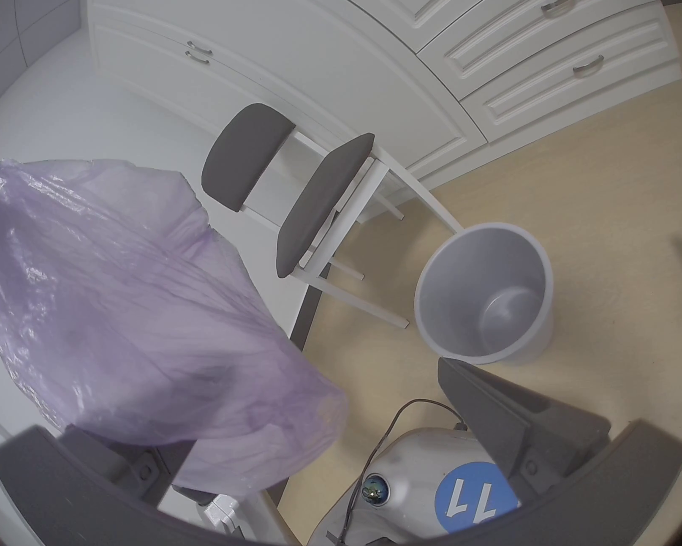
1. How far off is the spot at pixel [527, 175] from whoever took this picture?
496 mm
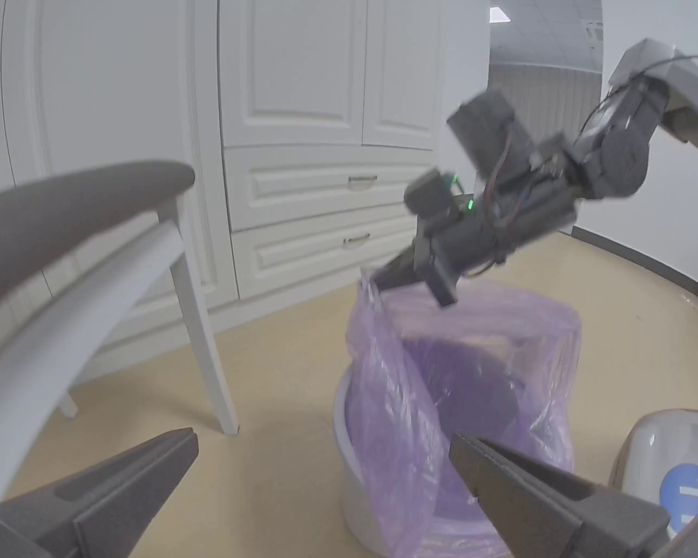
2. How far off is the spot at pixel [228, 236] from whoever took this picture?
595 mm
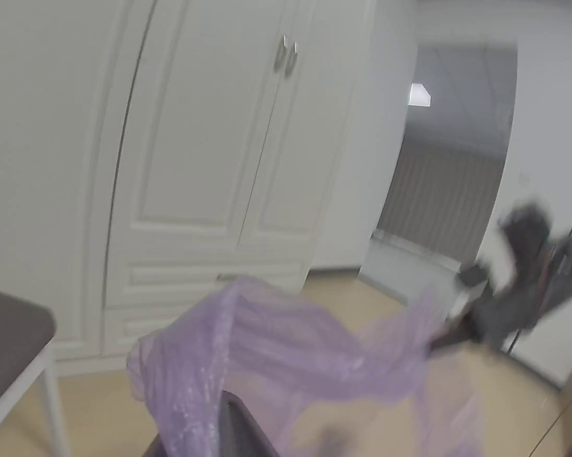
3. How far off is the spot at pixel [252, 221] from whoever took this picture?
854 mm
